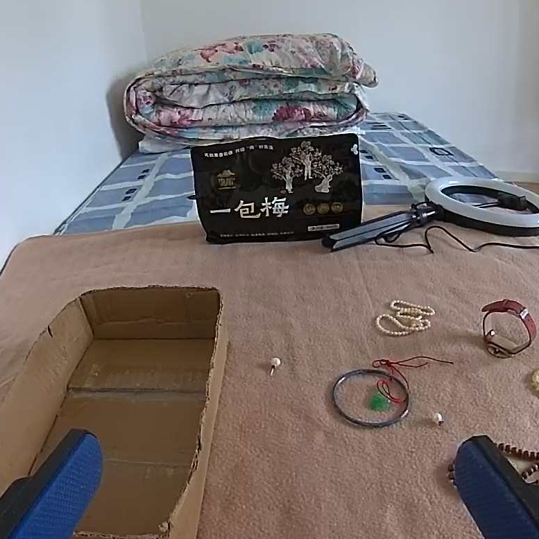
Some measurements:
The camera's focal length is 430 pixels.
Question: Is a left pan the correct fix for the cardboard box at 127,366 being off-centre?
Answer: yes

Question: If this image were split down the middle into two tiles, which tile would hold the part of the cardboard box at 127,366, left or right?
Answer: left

